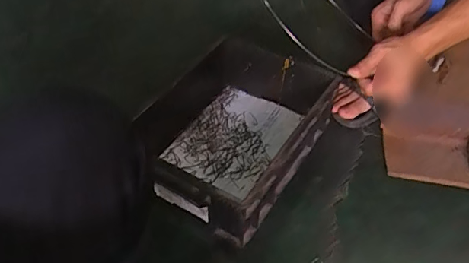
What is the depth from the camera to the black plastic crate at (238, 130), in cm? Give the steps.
Edge pixels: (330, 71), (220, 235)
Physical size across the line of sight ≈ 34.5 cm
Size in the image = √((330 − 220)² + (235 − 71)²) = 197 px
Focal length ≈ 450 px
Distance from the camera = focal length × physical size ÷ size in the image = 450 × 34.5 ÷ 197 = 78.8 cm
